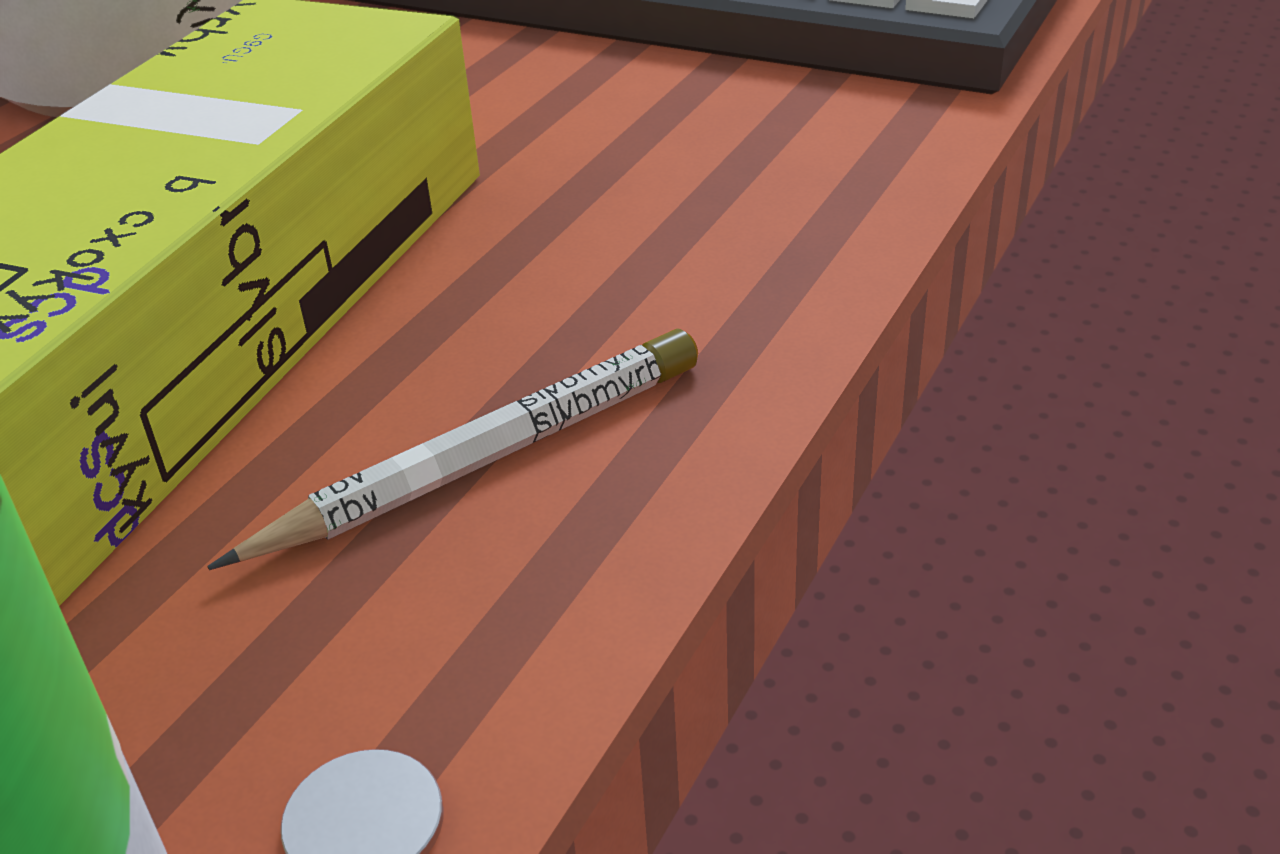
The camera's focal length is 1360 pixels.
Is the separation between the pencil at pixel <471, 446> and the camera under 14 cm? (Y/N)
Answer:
N
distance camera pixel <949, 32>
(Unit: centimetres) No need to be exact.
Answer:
30 cm
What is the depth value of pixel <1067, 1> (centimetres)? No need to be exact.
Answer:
35 cm
